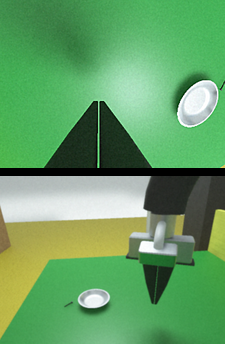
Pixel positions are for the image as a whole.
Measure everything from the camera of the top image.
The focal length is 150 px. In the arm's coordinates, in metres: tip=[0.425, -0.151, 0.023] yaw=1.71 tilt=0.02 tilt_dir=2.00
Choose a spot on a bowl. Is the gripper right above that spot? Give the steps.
Bowl: at (197, 103)
Going straight down, the gripper lands at: (98, 86)
Gap right in the picture ≈ 0.163 m
Gap up in the picture ≈ -0.033 m
Picture right, in the arm's axes = (cos(yaw), sin(yaw)) = (cos(1.71), sin(1.71)) = (-0.139, 0.990)
Picture up, in the arm's axes = (-sin(yaw), cos(yaw)) = (-0.990, -0.139)
Move = gap right × picture right + gap up × picture up = 0.163 × (-0.139, 0.990) + (-0.033) × (-0.990, -0.139) = (0.010, 0.166) m
Target = tip + move = (0.425, -0.151) + (0.010, 0.166) = (0.435, 0.015) m
Distance to move = √(0.010² + 0.166²) = 0.166 m
Lined up (within 0.02 m)? 0.166 ≥ 0.02, so no
